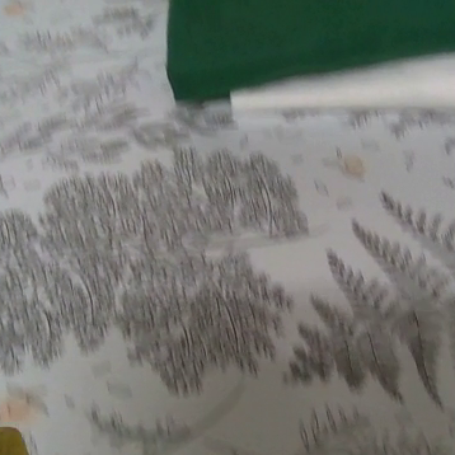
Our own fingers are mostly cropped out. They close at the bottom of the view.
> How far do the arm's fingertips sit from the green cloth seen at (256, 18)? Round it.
It measures 18 centimeters.
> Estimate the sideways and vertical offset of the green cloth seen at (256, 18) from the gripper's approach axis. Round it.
Go 1 centimeter to the left and 8 centimeters up.
